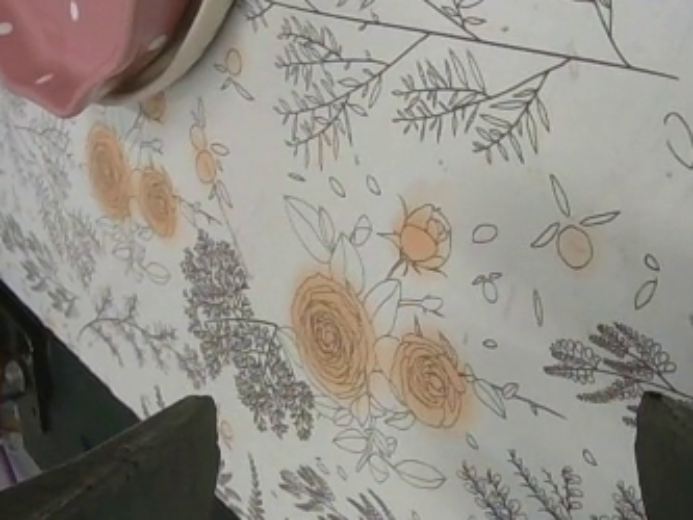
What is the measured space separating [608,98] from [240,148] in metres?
0.137

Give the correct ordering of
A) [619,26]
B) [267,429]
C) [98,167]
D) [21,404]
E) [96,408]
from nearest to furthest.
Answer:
[619,26], [267,429], [98,167], [96,408], [21,404]

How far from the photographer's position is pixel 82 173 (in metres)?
0.369

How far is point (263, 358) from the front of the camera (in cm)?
28.3

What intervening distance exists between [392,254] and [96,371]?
0.801 ft

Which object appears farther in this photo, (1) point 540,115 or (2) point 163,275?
(2) point 163,275

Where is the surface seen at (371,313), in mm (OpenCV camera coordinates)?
(7, 15, 231)

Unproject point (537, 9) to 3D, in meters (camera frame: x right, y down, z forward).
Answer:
(0.039, -0.051, 0.166)

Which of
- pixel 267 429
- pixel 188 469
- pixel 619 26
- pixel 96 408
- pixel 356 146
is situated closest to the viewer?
pixel 188 469

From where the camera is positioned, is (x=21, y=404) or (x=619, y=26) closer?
(x=619, y=26)

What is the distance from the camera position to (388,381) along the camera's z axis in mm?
232

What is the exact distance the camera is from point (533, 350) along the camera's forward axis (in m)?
0.186

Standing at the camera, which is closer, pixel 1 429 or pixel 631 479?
pixel 631 479

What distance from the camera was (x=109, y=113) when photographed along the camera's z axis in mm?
334

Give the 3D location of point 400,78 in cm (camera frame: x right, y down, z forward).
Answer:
(1.3, -4.4, 20.1)

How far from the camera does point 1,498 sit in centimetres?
9.9

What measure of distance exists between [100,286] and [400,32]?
23.2 centimetres

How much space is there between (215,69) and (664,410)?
18.7cm

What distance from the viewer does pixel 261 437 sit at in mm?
298

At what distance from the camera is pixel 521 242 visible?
0.182m

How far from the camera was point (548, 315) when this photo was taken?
0.180 metres

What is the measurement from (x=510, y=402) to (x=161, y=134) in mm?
171
